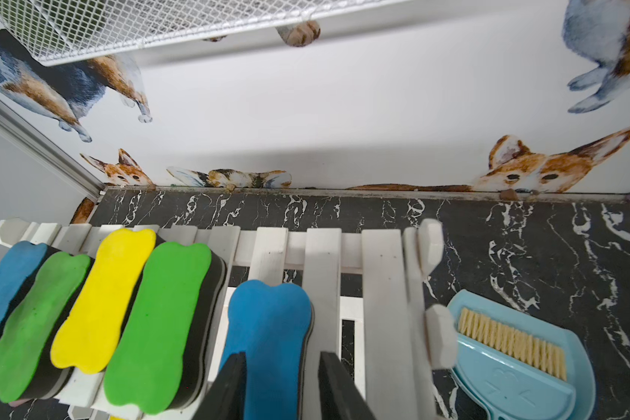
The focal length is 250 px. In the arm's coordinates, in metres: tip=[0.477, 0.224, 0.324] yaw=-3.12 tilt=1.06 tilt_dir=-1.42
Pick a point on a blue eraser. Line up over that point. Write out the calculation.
Blue eraser: pixel (270, 313)
Where the gripper would land: (285, 365)
Gap right in the image ≈ -0.007 m
Gap up in the image ≈ 0.019 m
Image right, in the arm's axes = (cos(yaw), sin(yaw)) = (cos(-3.12), sin(-3.12)) = (-1.000, -0.022)
Image up, in the arm's axes = (-sin(yaw), cos(yaw)) = (0.022, -1.000)
Move = gap right · image right + gap up · image up = -0.007 · (-1.000, -0.022) + 0.019 · (0.022, -1.000) = (0.007, -0.019) m
Goal = tip + move = (0.477, 0.224) + (0.007, -0.019) = (0.484, 0.205) m
Distance to move = √(0.007² + (-0.019)²) = 0.02025 m
Lined up before moving (within 0.02 m)? 0.02025 ≥ 0.02, so no
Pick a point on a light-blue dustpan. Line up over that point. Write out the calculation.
Light-blue dustpan: pixel (527, 400)
Where the gripper would land: (285, 365)
Gap right in the image ≈ 0.214 m
Gap up in the image ≈ -0.009 m
Image right, in the arm's axes = (cos(yaw), sin(yaw)) = (cos(-3.12), sin(-3.12)) = (-1.000, -0.022)
Image up, in the arm's axes = (-sin(yaw), cos(yaw)) = (0.022, -1.000)
Move = gap right · image right + gap up · image up = 0.214 · (-1.000, -0.022) + (-0.009) · (0.022, -1.000) = (-0.214, 0.004) m
Goal = tip + move = (0.477, 0.224) + (-0.214, 0.004) = (0.263, 0.228) m
Distance to move = √((-0.214)² + 0.004²) = 0.214 m
Lined up before moving (within 0.02 m)? 0.214 ≥ 0.02, so no
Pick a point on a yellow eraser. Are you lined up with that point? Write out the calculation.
Yellow eraser: pixel (85, 342)
Where the gripper would land: (285, 365)
Gap right in the image ≈ -0.102 m
Gap up in the image ≈ 0.011 m
Image right, in the arm's axes = (cos(yaw), sin(yaw)) = (cos(-3.12), sin(-3.12)) = (-1.000, -0.022)
Image up, in the arm's axes = (-sin(yaw), cos(yaw)) = (0.022, -1.000)
Move = gap right · image right + gap up · image up = -0.102 · (-1.000, -0.022) + 0.011 · (0.022, -1.000) = (0.102, -0.009) m
Goal = tip + move = (0.477, 0.224) + (0.102, -0.009) = (0.579, 0.215) m
Distance to move = √(0.102² + (-0.009)²) = 0.102 m
Lined up (within 0.02 m)? 0.102 ≥ 0.02, so no
